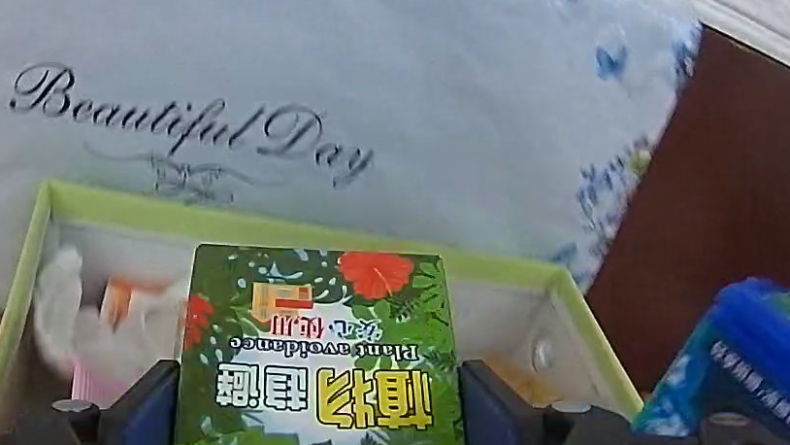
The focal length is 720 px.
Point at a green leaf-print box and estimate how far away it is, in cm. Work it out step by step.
Pixel: (317, 363)
Opposite edges: (181, 377), (457, 389)
Size in the image = √((457 - 181)² + (389 - 377)²) = 276 px
Physical size ≈ 5.5 cm
Depth = focal length × physical size / size in the image = 720 × 5.5 / 276 = 14.3 cm
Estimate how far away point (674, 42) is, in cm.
33.5
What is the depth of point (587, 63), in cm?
33.5
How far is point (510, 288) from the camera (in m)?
0.384
